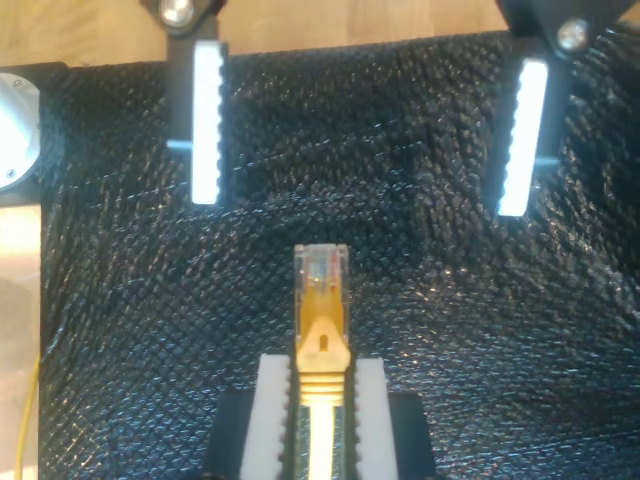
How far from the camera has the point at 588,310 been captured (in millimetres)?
474

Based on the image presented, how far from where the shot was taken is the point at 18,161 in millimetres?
594

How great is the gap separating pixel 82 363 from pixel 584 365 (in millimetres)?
391

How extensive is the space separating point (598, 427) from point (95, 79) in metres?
0.488

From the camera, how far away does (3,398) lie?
56.4cm

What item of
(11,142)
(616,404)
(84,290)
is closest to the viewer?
(616,404)

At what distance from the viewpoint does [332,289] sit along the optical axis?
133 millimetres

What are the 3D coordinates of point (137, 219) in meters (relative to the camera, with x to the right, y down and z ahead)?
(-0.155, -0.015, 0.501)

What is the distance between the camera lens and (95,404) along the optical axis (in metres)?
0.481

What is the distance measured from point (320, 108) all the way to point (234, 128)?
73 mm

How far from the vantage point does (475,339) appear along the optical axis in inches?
18.66

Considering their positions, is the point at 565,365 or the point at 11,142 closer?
the point at 565,365

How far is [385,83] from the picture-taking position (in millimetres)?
509

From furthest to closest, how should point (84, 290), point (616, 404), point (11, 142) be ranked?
point (11, 142)
point (84, 290)
point (616, 404)

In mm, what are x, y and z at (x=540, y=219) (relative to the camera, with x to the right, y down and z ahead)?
(170, -14, 487)

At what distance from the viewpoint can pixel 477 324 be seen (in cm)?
47.6

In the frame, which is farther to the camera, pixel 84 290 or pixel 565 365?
pixel 84 290

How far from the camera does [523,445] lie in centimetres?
45.6

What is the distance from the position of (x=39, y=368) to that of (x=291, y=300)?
0.211m

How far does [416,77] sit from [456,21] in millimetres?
171

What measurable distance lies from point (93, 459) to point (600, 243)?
427 mm

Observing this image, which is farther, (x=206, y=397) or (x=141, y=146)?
(x=141, y=146)

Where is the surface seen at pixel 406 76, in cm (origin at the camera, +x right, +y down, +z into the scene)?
(6.6, -13.4, 51.0)
